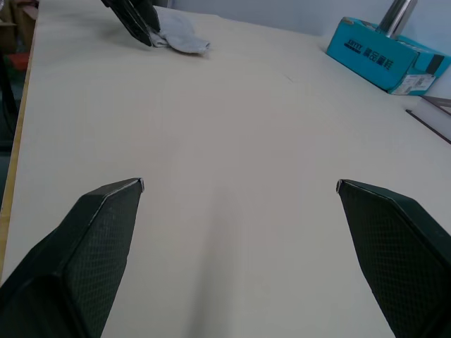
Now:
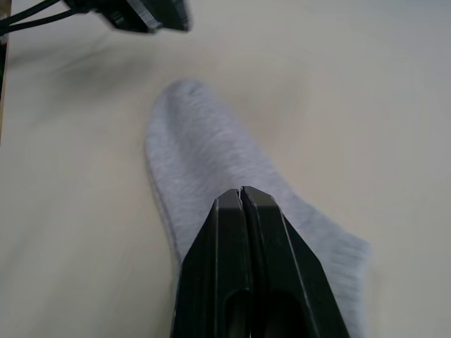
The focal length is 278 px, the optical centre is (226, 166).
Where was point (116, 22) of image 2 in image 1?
moved
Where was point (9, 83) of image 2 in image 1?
[34, 74]
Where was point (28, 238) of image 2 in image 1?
[38, 203]
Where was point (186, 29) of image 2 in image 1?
moved
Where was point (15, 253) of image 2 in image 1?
[26, 212]
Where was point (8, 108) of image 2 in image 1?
[31, 94]
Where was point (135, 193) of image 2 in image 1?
hidden
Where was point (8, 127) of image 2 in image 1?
[30, 110]
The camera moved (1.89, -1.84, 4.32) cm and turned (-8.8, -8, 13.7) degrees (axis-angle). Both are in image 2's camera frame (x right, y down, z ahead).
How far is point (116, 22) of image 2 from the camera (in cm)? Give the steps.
In image 1: it moved, so can't triangulate
Depth by eye ~ 15.9 cm
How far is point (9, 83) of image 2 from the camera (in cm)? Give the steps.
In image 1: (34, 74)
Lens distortion: small
Without the rotation = (34, 74) rotated by (8.8, 8, -13.7) degrees = (59, 78)
Disparity in x = 59 - 9 = 50 px
Pixels from centre = 59 - 226 = -167 px
Depth = (focal length * move right - pixels from centre * move ahead) / disparity = (278 * 1.89 - (-167) * 4.32) / 50 = (525.42 - (-721.44)) / 50 = 1246.86 / 50 = 24.9 cm
